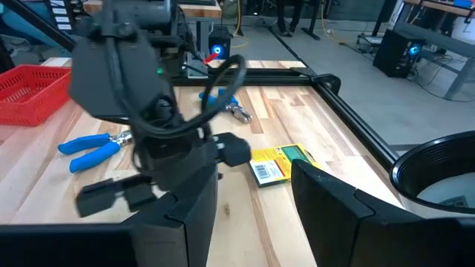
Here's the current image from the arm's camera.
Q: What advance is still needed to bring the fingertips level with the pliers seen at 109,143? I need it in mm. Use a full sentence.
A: Only counting the approach direction, the pliers seen at 109,143 is forward of the fingertip plane by 264 mm.
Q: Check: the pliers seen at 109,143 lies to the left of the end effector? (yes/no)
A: Yes
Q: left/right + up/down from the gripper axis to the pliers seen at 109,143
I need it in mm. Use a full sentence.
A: To line the gripper up with the pliers seen at 109,143 in its own frame, it should move 218 mm left and 100 mm down.
